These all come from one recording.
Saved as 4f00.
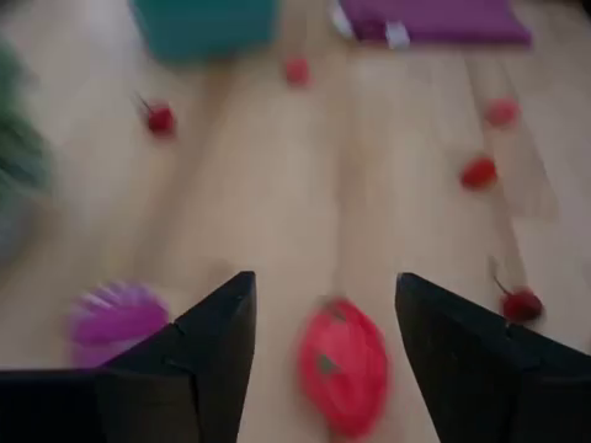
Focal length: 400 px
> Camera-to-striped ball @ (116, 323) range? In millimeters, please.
~194 mm
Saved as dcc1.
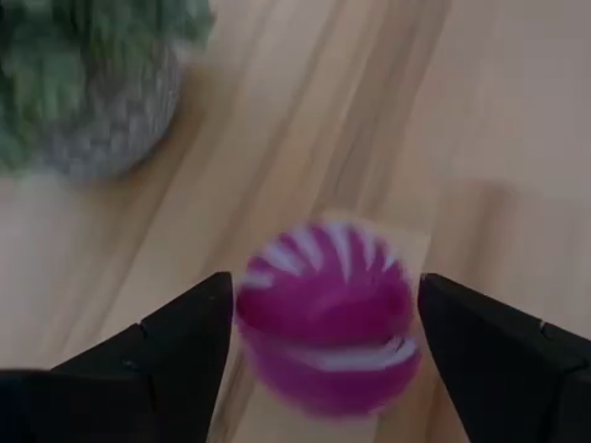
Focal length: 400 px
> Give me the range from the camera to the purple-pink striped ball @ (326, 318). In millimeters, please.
~100 mm
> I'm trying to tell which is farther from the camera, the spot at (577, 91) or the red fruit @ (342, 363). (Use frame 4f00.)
The spot at (577, 91)
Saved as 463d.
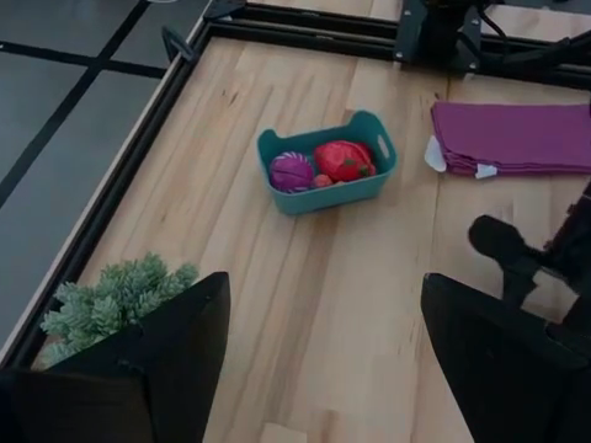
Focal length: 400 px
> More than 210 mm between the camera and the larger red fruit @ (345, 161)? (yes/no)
Yes
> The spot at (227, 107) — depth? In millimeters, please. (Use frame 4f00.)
~365 mm
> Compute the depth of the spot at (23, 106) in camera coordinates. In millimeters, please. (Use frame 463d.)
~1744 mm
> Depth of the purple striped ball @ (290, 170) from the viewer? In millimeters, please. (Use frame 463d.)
~465 mm
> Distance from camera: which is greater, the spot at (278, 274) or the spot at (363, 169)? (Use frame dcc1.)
The spot at (363, 169)
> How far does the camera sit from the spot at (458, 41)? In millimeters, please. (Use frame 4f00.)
~475 mm
